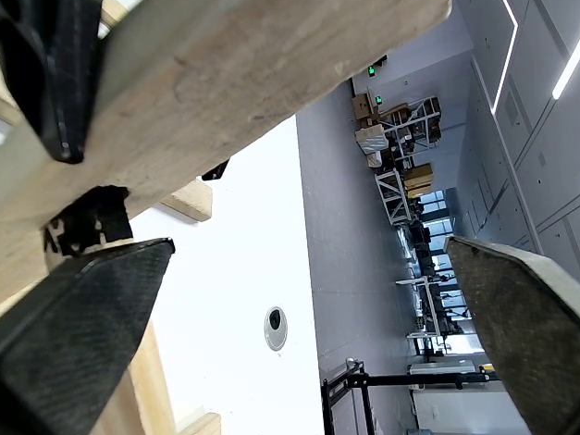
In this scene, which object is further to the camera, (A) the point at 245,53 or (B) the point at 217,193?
(B) the point at 217,193

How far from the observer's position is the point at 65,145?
6.8 centimetres

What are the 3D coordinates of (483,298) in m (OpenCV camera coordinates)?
(0.052, 0.022, 0.073)

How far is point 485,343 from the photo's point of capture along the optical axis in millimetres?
72

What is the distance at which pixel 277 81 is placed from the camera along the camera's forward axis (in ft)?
0.258

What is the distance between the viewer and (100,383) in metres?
0.057

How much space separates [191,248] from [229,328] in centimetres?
9.2

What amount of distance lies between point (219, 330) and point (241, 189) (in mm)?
177

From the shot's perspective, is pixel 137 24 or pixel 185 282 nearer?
pixel 137 24

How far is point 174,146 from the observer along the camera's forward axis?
87 millimetres

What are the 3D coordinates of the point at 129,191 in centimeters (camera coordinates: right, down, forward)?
(-5.4, -0.9, 9.8)

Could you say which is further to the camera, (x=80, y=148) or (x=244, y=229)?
(x=244, y=229)

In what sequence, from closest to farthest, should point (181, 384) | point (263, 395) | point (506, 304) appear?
point (506, 304) < point (181, 384) < point (263, 395)

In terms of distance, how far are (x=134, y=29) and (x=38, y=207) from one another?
0.059 metres

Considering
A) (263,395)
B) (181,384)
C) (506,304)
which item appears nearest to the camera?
(506,304)

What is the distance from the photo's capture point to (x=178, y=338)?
0.236 metres

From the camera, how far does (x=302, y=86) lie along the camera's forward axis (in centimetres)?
8.2

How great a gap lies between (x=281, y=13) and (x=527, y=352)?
0.304 ft

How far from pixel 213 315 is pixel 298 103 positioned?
0.241 m

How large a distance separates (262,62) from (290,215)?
1.295 feet

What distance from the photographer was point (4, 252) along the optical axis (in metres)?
0.102

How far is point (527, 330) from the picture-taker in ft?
0.190

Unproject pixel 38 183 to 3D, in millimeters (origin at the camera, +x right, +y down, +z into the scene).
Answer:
(-73, -10, 85)
